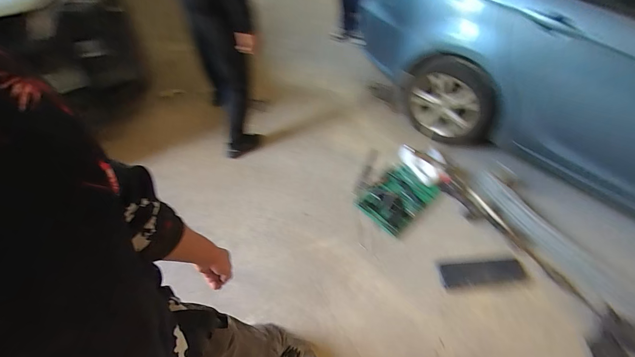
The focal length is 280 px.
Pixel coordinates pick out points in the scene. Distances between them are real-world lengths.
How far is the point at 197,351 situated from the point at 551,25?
1759mm

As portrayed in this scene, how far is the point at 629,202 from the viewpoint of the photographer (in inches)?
59.87

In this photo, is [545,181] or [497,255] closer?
[497,255]

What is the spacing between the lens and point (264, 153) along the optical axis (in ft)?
6.174

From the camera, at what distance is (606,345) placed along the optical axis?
121.5 centimetres

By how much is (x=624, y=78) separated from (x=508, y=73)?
47.0 cm

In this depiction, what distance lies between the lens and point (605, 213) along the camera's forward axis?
5.189 ft

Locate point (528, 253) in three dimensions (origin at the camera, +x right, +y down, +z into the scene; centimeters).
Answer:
(108.4, 38.4, 145.4)

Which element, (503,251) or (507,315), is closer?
(507,315)

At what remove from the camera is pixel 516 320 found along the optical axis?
49.84 inches

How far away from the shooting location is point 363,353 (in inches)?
45.76

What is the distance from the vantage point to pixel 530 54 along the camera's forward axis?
1411 millimetres

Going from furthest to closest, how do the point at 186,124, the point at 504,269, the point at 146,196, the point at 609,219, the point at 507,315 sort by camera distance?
1. the point at 186,124
2. the point at 609,219
3. the point at 504,269
4. the point at 507,315
5. the point at 146,196

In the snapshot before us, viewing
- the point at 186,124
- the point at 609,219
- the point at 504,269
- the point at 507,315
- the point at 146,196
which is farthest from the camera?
the point at 186,124

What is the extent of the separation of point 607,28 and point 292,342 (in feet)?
6.532

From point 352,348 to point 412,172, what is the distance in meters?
1.034

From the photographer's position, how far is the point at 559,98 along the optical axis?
5.030 feet

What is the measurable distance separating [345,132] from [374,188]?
54.8cm

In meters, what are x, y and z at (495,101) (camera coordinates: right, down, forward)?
(1.079, -0.468, 1.718)

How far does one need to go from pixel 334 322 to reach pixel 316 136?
4.015 feet

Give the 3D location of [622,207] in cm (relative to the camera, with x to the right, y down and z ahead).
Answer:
(165.7, 15.9, 154.0)

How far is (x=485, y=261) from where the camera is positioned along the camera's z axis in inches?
57.11

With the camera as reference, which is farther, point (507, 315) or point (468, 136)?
point (468, 136)
